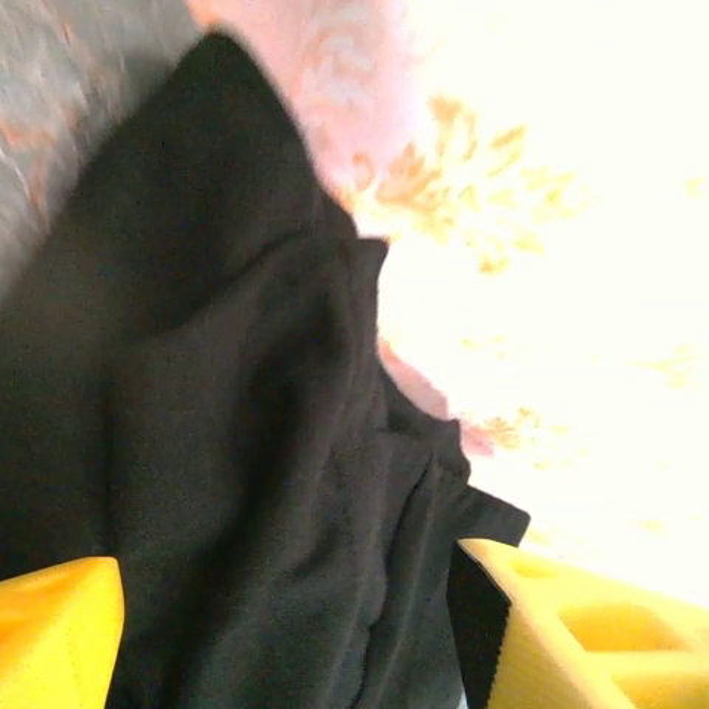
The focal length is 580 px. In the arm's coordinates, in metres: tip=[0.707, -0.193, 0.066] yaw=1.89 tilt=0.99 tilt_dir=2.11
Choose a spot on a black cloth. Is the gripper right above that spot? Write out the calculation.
Black cloth: at (68, 432)
Going straight down, the gripper lands at: (130, 508)
Gap right in the image: about -0.013 m
Gap up in the image: about 0.021 m
Image right, in the arm's axes = (cos(yaw), sin(yaw)) = (cos(1.89), sin(1.89)) = (-0.314, 0.949)
Image up, in the arm's axes = (-sin(yaw), cos(yaw)) = (-0.949, -0.314)
Move = gap right * image right + gap up * image up = -0.013 * (-0.314, 0.949) + 0.021 * (-0.949, -0.314) = (-0.016, -0.019) m
Target = tip + move = (0.707, -0.193) + (-0.016, -0.019) = (0.691, -0.212) m
Distance to move = sqrt((-0.016)^2 + (-0.019)^2) = 0.025 m
Lined up (within 0.02 m)? 0.025 >= 0.02, so no
